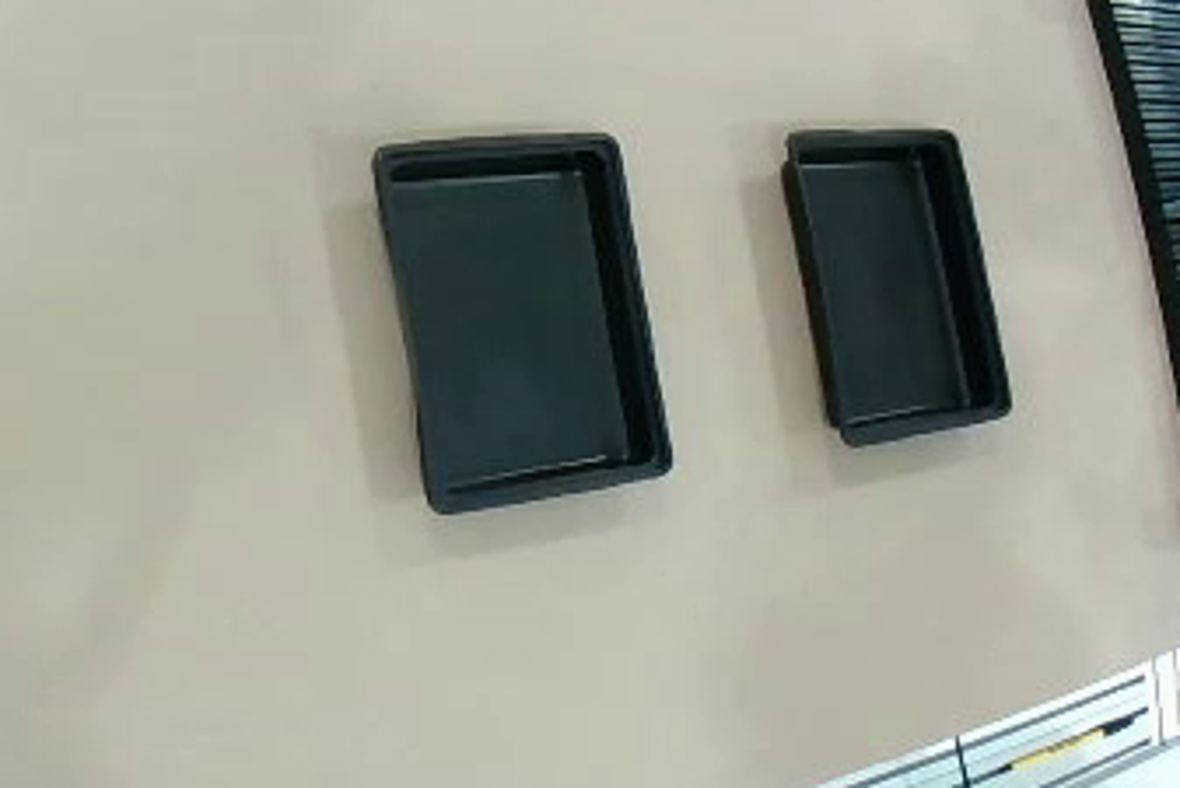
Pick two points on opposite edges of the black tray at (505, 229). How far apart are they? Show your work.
True span ~ 18.8 cm
Opposite edges: (494, 141), (551, 494)
Apparent span = sqrt((551 - 494)**2 + (494 - 141)**2) = 358 px
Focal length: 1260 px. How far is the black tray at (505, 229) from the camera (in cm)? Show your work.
Distance = focal length * true span / apparent span = 1260 * 18.8 / 358 = 66.2 cm
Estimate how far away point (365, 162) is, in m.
0.644
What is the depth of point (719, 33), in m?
0.733
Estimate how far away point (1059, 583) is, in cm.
82.0
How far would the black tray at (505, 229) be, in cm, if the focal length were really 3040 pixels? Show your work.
Distance = focal length * true span / apparent span = 3040 * 18.8 / 358 = 159.6 cm
